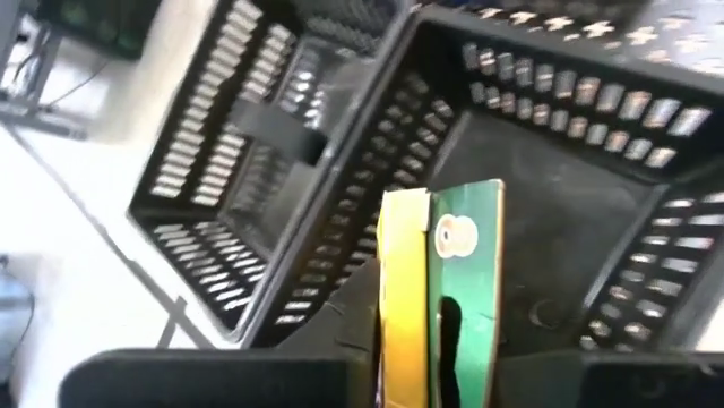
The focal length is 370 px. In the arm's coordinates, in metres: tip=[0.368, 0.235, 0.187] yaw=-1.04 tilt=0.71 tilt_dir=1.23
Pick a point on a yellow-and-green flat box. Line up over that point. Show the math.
Yellow-and-green flat box: at (440, 282)
Where the gripper would land: (457, 271)
Error right in the picture ~ 0.025 m, ignoring height (the point only appears left of the landing spot because of the viewpoint)
Error up in the picture ~ -0.002 m
Picture right, in the arm's axes = (cos(yaw), sin(yaw)) = (cos(-1.04), sin(-1.04)) = (0.506, -0.862)
Picture up, in the arm's axes = (-sin(yaw), cos(yaw)) = (0.862, 0.506)
Move = error right * picture right + error up * picture up = 0.025 * (0.506, -0.862) + (-0.002) * (0.862, 0.506) = (0.011, -0.023) m
Goal = tip + move = (0.368, 0.235) + (0.011, -0.023) = (0.379, 0.212) m
Distance to move = sqrt(0.011**2 + (-0.023)**2) = 0.025 m
Lined up before the move (within 0.02 m)? 0.025 >= 0.02, so no
